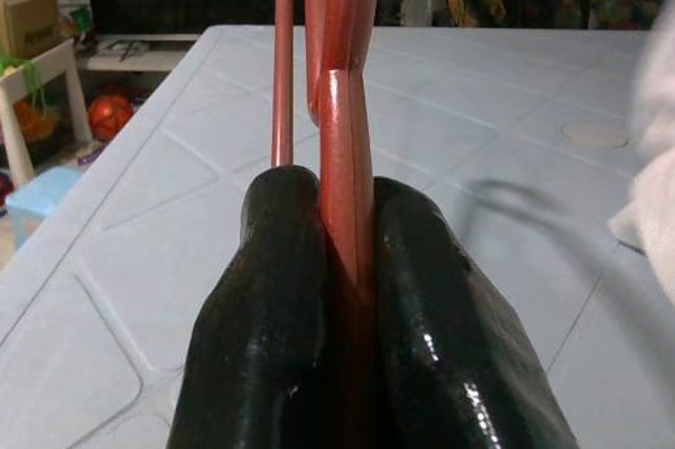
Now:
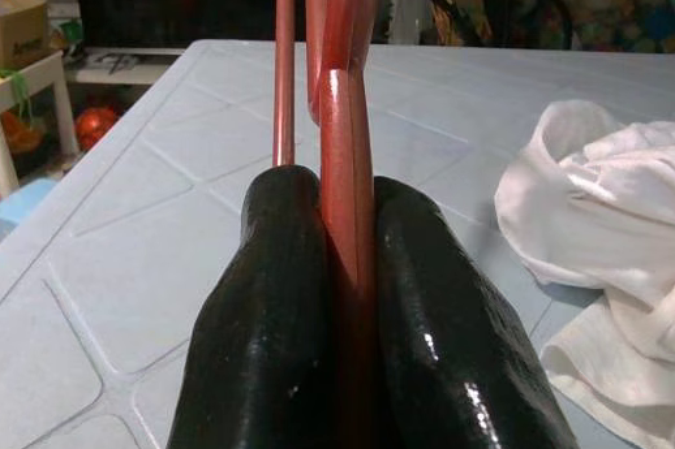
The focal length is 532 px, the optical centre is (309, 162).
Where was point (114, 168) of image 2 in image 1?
[136, 159]
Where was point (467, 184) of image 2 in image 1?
[495, 170]
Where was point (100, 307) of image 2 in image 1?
[133, 303]
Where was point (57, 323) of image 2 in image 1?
[92, 320]
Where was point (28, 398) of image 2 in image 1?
[67, 398]
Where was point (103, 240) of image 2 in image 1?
[131, 233]
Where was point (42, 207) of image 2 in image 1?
[68, 201]
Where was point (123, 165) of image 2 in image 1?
[145, 157]
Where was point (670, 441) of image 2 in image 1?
out of view
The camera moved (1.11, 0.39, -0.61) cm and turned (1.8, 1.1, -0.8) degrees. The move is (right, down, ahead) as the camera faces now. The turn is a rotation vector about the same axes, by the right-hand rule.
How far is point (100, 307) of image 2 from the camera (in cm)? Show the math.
Same point in image 1: (133, 303)
Lens distortion: small
With the camera's turn undone = (133, 303) rotated by (-1.8, -1.1, 0.8) degrees = (118, 319)
Disparity in x = 118 - 100 = 18 px
Pixels from centre = 118 - 309 = -191 px
Depth = (focal length × move right - pixels from centre × move ahead) / disparity = (532 × 1.11 - (-191) × (-0.61)) / 18 = (590.52 - 116.51) / 18 = 474.01 / 18 = 26.3 cm
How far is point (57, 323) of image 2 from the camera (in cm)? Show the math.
Same point in image 1: (92, 320)
Lens distortion: small
With the camera's turn undone = (92, 320) rotated by (-1.8, -1.1, 0.8) degrees = (75, 337)
Disparity in x = 75 - 57 = 18 px
Pixels from centre = 75 - 309 = -234 px
Depth = (focal length × move right - pixels from centre × move ahead) / disparity = (532 × 1.11 - (-234) × (-0.61)) / 18 = (590.52 - 142.74) / 18 = 447.78 / 18 = 24.9 cm
